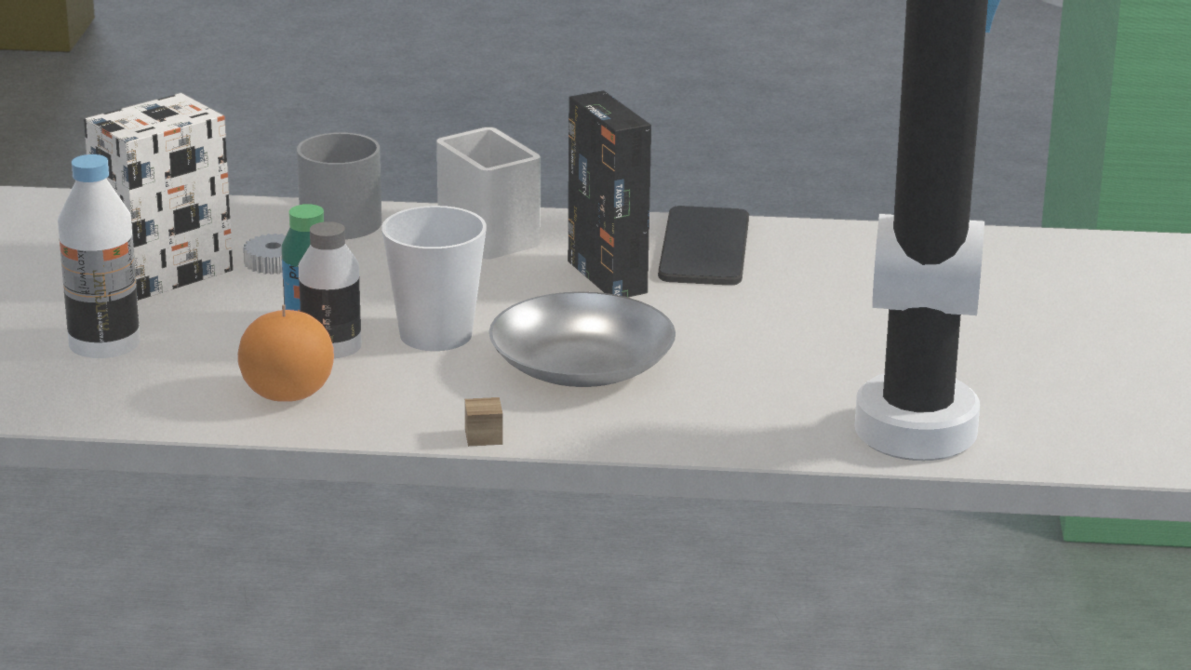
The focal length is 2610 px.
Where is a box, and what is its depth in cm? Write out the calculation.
Position in the image: (169, 188)
Edges: (145, 102), (200, 280)
Span in the image = √((200 - 145)² + (280 - 102)²) = 186 px
Real span ≈ 16.9 cm
Depth = focal length × real span / span in the image = 2610 × 16.9 / 186 = 237.1 cm
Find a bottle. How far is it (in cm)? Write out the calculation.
Position in the image: (98, 264)
Edges: (88, 154), (105, 357)
Span in the image = √((105 - 88)² + (357 - 154)²) = 204 px
Real span ≈ 17.8 cm
Depth = focal length × real span / span in the image = 2610 × 17.8 / 204 = 227.7 cm
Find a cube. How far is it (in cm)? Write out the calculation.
Position in the image: (484, 422)
Edges: (482, 398), (485, 445)
Span in the image = √((485 - 482)² + (445 - 398)²) = 47 px
Real span ≈ 3.8 cm
Depth = focal length × real span / span in the image = 2610 × 3.8 / 47 = 211.0 cm
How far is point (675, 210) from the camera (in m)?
2.523
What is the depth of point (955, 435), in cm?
209.5
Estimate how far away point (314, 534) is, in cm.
333.3
